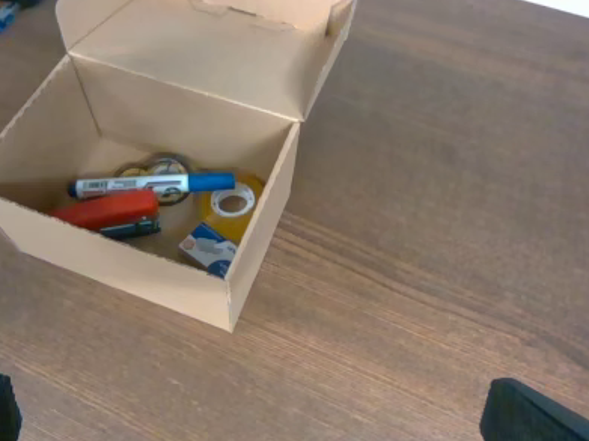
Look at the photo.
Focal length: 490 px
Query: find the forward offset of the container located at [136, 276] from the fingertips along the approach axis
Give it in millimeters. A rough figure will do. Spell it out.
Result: two hundred twenty-two millimetres
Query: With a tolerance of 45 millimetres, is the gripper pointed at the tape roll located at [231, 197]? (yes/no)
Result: no
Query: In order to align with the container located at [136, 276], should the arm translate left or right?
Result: left
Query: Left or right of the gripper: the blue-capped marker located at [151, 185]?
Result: left
